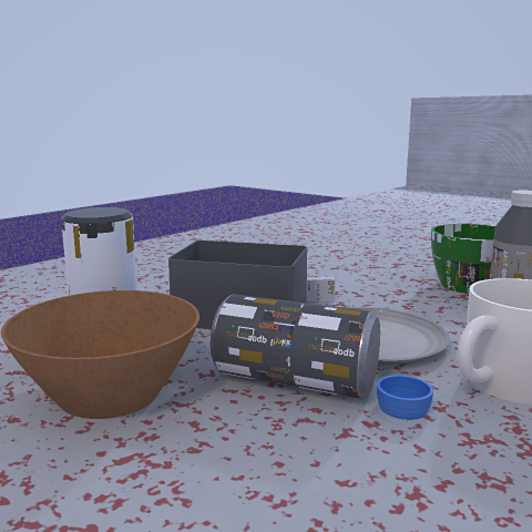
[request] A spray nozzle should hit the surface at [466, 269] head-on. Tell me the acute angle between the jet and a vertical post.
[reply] 75 degrees.
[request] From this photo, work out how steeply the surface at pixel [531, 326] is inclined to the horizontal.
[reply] 89 degrees.
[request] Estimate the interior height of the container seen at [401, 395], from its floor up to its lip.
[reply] 13 mm.
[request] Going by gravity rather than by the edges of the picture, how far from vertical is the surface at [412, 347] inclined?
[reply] 90 degrees.
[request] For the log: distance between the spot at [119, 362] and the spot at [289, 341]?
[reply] 128 mm.
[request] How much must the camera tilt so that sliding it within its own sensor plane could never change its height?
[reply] 75 degrees.
